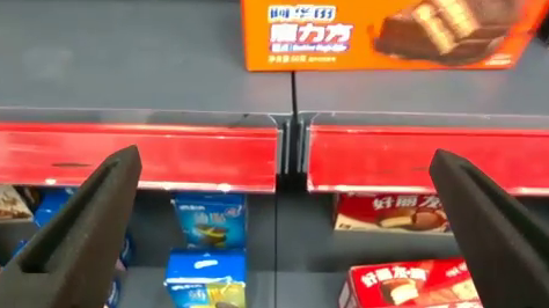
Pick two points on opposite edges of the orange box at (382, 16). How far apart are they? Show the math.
Real size: about 17.6 cm
Edge pixels: (242, 16), (542, 16)
Size in pixels = 542 - 242 = 300 px
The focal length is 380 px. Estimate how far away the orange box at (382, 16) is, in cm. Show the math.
Depth = focal length * real size / size in pixels = 380 * 17.6 / 300 = 22.3 cm
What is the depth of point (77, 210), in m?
0.091
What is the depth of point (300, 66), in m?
0.247
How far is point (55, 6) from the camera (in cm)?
30.7
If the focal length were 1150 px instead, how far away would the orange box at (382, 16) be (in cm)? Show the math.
Depth = focal length * real size / size in pixels = 1150 * 17.6 / 300 = 67.5 cm
